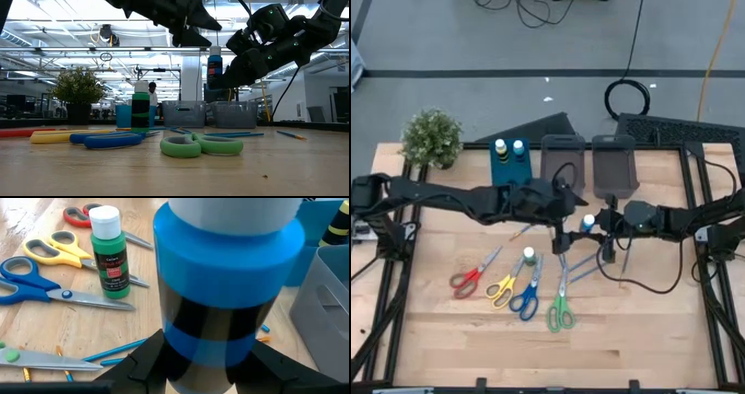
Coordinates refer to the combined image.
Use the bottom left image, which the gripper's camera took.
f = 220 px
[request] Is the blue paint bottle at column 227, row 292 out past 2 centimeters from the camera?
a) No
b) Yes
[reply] b) Yes
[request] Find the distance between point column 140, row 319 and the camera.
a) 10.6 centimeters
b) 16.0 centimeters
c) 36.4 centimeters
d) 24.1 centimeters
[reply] d) 24.1 centimeters
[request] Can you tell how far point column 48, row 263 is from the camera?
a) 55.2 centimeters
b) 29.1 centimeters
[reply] b) 29.1 centimeters
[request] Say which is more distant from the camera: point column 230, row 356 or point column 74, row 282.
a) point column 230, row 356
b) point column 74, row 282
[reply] b) point column 74, row 282
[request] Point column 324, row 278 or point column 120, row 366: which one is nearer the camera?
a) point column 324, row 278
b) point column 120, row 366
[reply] b) point column 120, row 366
